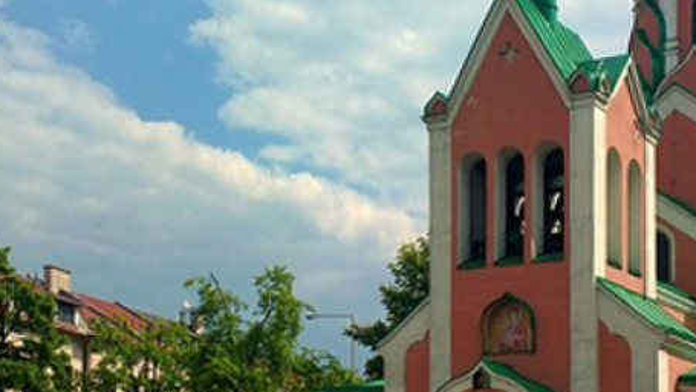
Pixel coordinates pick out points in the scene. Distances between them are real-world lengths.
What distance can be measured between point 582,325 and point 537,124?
4361 mm

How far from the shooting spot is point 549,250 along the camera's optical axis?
106 ft

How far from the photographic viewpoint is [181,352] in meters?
46.2

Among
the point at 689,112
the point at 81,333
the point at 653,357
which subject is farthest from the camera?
the point at 81,333

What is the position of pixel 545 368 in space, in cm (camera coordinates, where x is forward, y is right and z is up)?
(3129, 393, -343)

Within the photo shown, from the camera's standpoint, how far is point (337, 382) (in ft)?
154

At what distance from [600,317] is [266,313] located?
17.0 meters

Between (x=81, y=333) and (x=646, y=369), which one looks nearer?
(x=646, y=369)

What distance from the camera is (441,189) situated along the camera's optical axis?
1320 inches

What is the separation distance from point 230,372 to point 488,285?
13.2 meters

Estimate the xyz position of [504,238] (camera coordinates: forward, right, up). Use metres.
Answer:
(32.71, 3.25, -0.88)

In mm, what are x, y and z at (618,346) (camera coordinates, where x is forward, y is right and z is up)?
(30326, 5245, -2922)

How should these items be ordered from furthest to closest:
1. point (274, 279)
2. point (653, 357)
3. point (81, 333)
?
point (81, 333) → point (274, 279) → point (653, 357)

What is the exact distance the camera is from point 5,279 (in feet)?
156

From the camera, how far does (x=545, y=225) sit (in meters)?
32.4

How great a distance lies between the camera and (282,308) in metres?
45.6

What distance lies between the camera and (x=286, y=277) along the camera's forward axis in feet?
150

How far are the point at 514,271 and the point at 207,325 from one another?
16212 mm

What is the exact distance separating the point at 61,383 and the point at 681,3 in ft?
69.6

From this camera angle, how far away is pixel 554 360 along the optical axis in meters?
31.2

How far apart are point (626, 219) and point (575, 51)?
380 cm

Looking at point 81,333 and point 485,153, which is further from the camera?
point 81,333

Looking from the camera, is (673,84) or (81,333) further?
(81,333)
